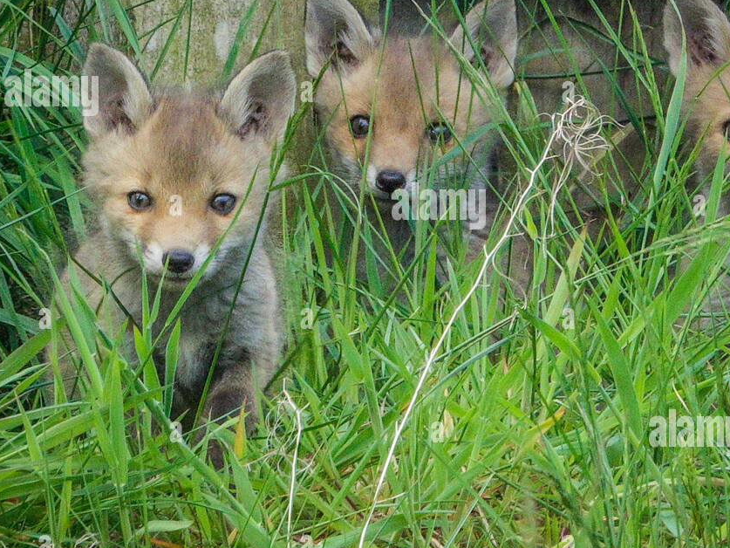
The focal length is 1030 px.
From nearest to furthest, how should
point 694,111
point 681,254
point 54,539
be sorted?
point 54,539, point 681,254, point 694,111

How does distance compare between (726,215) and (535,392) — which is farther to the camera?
(726,215)

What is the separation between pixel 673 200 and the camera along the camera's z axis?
2.19 metres

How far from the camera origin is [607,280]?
7.05ft

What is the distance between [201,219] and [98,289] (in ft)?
0.82

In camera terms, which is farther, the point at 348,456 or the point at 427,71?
the point at 427,71

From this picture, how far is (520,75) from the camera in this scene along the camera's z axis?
253cm

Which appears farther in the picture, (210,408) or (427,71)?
(427,71)

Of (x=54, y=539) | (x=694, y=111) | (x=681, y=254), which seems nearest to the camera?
(x=54, y=539)

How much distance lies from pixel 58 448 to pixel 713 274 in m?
1.25

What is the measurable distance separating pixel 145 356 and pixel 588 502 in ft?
2.74

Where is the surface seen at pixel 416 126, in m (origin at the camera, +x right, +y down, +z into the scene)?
(0.13, -0.37, 2.60)

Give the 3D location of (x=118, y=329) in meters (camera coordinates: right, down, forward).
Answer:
(-0.49, 0.11, 2.09)

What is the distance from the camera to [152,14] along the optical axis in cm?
252

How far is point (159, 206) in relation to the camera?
220 centimetres

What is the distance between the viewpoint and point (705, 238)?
1.88 metres

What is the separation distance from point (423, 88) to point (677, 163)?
69 cm

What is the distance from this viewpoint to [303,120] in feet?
8.01

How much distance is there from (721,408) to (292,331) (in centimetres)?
93

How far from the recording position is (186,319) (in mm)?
2231

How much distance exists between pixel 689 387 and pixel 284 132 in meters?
1.00

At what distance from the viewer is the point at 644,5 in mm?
2537

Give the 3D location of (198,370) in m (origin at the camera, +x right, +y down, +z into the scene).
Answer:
(-0.35, 0.20, 2.23)
